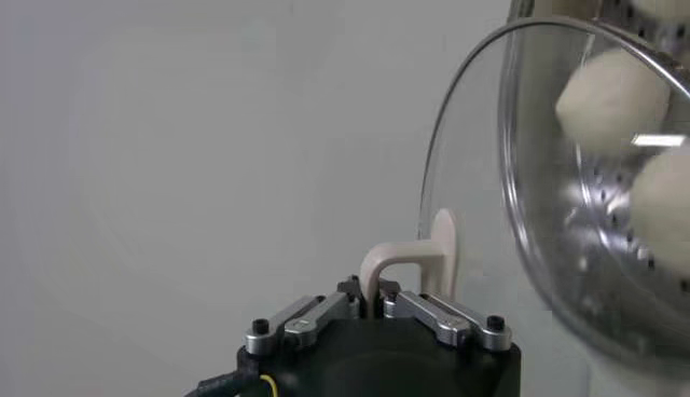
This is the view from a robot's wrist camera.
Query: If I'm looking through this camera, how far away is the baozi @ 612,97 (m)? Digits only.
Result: 0.241
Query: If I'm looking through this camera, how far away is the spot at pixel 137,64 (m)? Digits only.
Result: 0.534
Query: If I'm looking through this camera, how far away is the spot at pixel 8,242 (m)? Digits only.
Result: 0.590
